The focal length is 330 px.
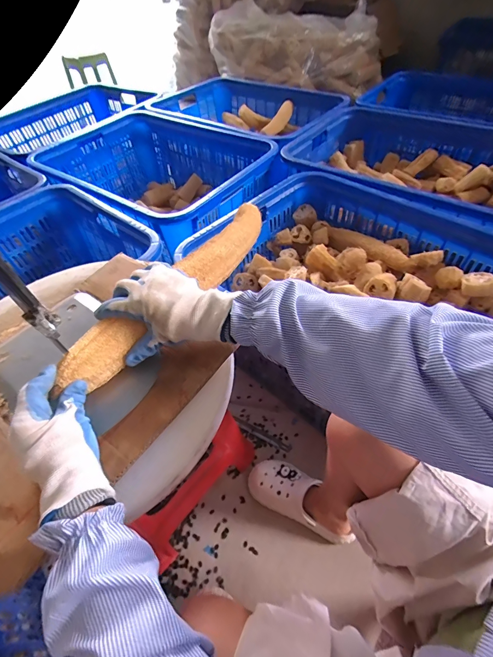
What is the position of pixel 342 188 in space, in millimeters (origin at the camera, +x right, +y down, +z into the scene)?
(287, -418, 977)

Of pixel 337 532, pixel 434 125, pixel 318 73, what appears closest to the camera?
pixel 337 532

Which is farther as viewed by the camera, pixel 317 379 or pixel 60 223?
pixel 60 223

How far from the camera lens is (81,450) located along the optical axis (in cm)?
33.4

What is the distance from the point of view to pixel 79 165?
4.676 feet

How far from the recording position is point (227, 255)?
50.6 cm

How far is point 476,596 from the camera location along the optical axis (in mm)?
337

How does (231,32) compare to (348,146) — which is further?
(231,32)

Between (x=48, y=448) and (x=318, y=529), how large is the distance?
2.087 feet

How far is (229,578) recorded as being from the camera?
714 millimetres

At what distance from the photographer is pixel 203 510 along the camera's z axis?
31.35 inches

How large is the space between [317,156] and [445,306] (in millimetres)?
1284

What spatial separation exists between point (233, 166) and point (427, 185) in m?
0.78

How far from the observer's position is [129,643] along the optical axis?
23.3 centimetres

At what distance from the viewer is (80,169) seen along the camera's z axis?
4.704ft

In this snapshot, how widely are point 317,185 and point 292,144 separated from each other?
0.30 metres

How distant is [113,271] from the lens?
1.938 ft

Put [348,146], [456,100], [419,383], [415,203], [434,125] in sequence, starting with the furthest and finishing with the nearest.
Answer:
[456,100] > [348,146] > [434,125] > [415,203] > [419,383]

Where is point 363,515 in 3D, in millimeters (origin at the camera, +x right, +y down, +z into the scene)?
(160, 255, 444)

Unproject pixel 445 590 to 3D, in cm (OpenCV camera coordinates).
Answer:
(21.5, 28.3, 35.2)

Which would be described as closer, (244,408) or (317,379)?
(317,379)

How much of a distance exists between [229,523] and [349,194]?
947 millimetres

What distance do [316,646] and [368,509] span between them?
16.6 cm
